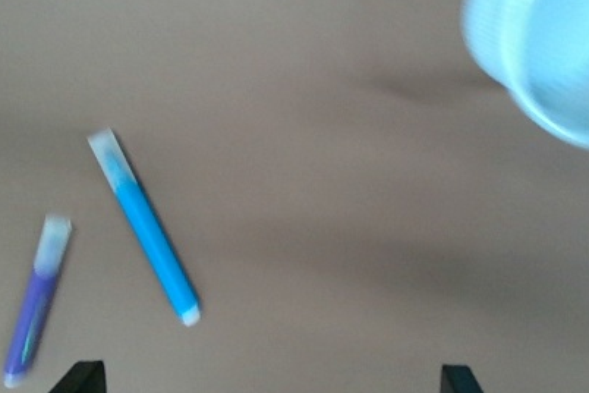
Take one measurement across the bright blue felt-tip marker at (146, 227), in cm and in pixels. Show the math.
Actual size ~ 13.5 cm
Endpoints: (97, 132), (195, 322)
Size in the image = sqrt((195 - 97)**2 + (322 - 132)**2) = 214 px
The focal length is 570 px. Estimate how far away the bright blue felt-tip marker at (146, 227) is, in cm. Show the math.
Depth = focal length * actual size / size in the image = 570 * 13.5 / 214 = 36.0 cm
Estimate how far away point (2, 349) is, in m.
0.38
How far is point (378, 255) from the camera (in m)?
0.35
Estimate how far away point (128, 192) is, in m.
0.34
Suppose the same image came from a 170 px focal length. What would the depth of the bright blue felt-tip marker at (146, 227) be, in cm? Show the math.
Depth = focal length * actual size / size in the image = 170 * 13.5 / 214 = 10.7 cm
